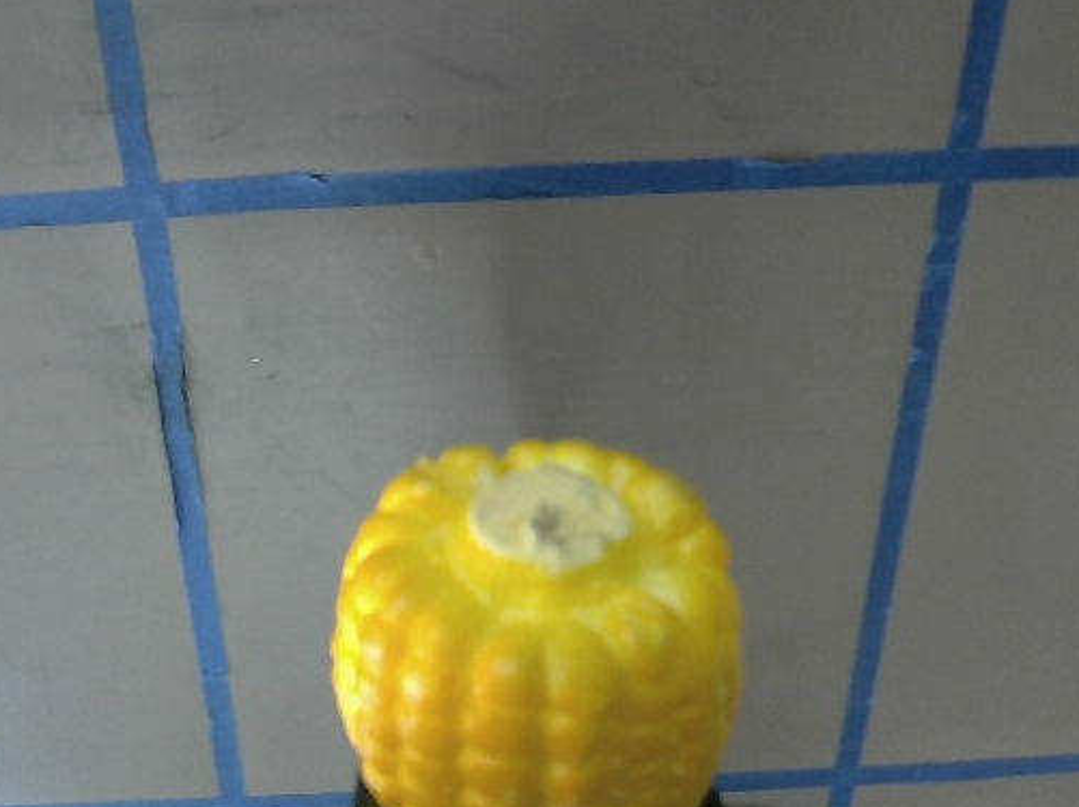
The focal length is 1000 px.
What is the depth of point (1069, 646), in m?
0.368
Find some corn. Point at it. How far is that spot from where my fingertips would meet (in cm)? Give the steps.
Where the fingertips would meet: at (517, 765), depth ≈ 16.0 cm
Corn: at (537, 646), depth ≈ 10.2 cm
Forward = object depth − fingertip depth = 10.2 − 16.0 = -5.8 cm
Right of the fingertips ≈ -0.2 cm
Down from the fingertips ≈ -3.3 cm
Total distance = √(forward² + right² + down²) = √((-5.8)² + (-0.2)² + (-3.3)²) = 6.7 cm
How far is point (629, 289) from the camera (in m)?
0.305
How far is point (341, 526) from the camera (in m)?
0.337
